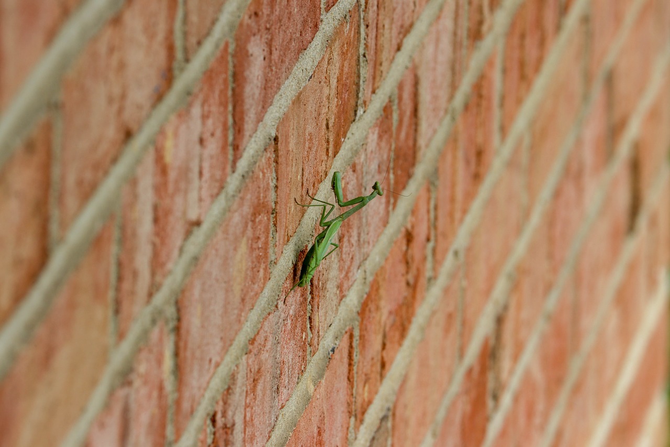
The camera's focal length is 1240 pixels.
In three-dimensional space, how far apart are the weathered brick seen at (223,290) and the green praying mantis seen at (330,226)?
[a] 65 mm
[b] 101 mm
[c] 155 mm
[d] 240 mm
b
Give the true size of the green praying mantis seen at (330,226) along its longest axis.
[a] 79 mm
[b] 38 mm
a
